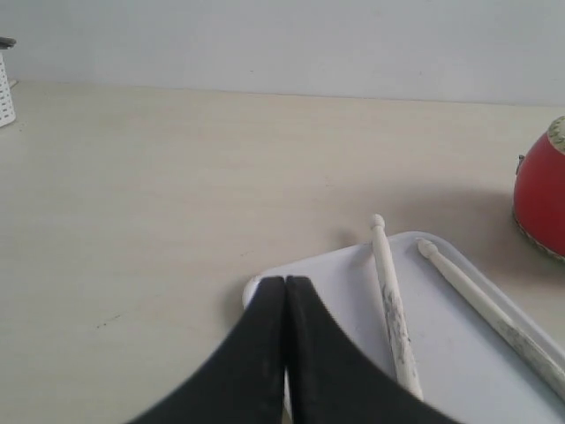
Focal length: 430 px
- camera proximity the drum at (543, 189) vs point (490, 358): point (490, 358)
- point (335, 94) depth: 67.4 cm
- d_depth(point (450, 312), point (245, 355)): 25.4 cm
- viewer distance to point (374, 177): 48.8 cm
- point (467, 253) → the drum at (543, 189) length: 8.2 cm
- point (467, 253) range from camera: 39.1 cm
